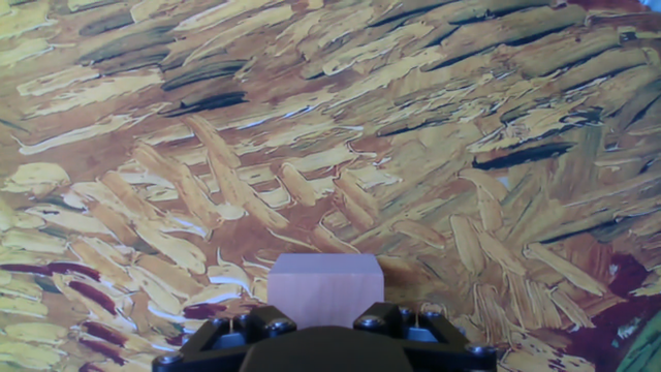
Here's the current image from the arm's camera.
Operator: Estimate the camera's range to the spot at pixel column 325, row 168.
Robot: The depth is 292 mm.
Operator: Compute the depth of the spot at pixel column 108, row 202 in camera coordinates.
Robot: Somewhere near 286 mm.
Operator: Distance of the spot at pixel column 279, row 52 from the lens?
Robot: 293 mm, roughly.
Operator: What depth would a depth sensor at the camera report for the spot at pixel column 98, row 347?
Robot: Looks like 283 mm.
